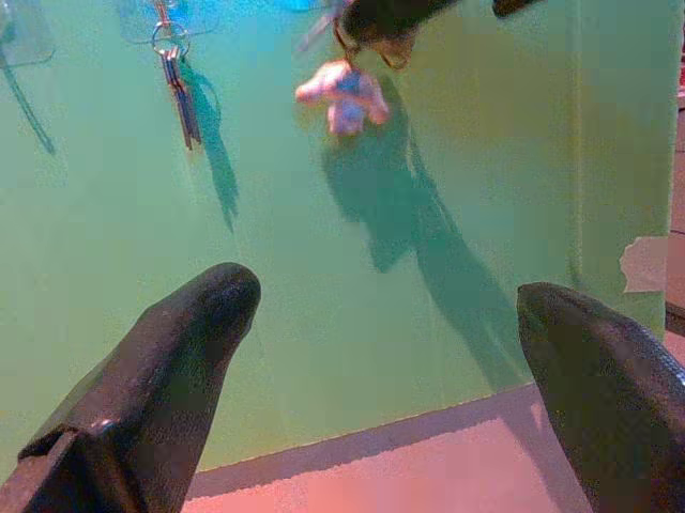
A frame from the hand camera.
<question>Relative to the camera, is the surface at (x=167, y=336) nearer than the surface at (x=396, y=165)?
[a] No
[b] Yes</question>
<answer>[b]</answer>
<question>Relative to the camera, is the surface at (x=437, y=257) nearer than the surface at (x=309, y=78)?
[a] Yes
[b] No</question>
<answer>[b]</answer>
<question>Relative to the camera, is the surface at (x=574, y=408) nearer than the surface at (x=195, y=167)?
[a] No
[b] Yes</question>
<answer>[b]</answer>
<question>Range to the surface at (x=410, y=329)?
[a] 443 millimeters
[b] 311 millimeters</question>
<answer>[b]</answer>
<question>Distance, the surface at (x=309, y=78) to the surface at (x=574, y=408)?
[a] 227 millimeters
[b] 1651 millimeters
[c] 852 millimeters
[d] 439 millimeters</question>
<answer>[a]</answer>
